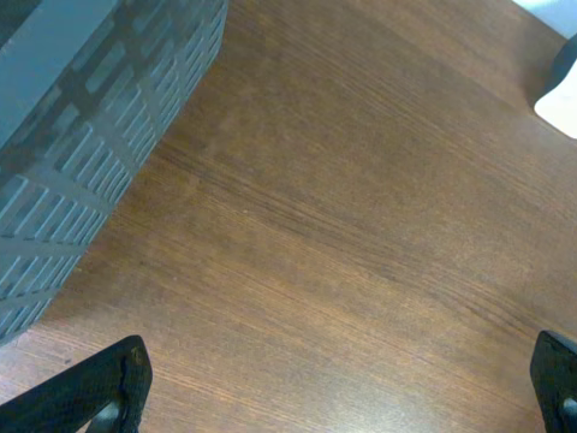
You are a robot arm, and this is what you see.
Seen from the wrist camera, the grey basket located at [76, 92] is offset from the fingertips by 11.0 centimetres left.
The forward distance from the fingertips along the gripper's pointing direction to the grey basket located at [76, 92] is 9.6 centimetres.
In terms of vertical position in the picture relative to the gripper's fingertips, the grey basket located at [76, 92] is further up.
